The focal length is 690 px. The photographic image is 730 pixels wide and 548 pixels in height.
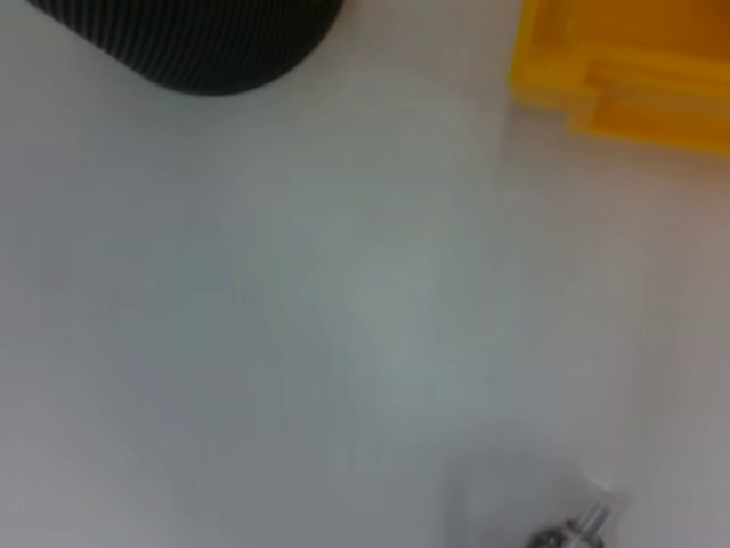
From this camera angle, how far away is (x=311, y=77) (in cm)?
19.5

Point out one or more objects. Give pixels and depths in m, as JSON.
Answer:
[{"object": "pen holder", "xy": [207, 47], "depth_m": 0.163}]

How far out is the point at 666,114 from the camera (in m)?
0.147

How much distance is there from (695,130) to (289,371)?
0.119 m

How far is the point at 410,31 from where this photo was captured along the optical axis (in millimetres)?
192

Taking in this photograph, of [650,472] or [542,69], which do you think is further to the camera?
[650,472]

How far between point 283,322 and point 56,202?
0.076m

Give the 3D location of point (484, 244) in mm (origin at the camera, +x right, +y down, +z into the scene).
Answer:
(31, -9, 190)

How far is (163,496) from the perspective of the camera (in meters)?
0.200

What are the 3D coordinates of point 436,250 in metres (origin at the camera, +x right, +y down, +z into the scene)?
(0.018, -0.007, 0.192)

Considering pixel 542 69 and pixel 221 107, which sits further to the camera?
pixel 221 107

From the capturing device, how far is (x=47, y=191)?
0.204m

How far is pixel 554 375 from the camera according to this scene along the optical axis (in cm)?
18.8

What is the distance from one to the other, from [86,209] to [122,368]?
0.155 ft

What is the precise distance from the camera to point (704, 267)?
18.4cm

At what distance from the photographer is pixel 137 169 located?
7.92 inches
